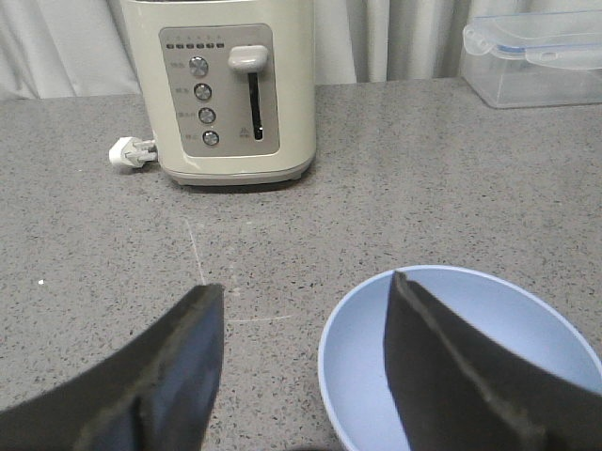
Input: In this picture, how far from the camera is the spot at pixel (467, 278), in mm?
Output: about 266 millimetres
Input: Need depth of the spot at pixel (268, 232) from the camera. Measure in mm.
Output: about 386 millimetres
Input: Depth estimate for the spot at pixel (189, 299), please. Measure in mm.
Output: about 105 millimetres
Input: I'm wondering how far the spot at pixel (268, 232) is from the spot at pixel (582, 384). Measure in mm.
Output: about 239 millimetres
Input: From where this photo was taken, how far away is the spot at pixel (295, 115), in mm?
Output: about 389 millimetres
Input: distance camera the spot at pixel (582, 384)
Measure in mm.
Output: about 221 millimetres
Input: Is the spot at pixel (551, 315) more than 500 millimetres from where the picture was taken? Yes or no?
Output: no
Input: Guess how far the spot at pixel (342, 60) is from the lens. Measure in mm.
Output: about 618 millimetres
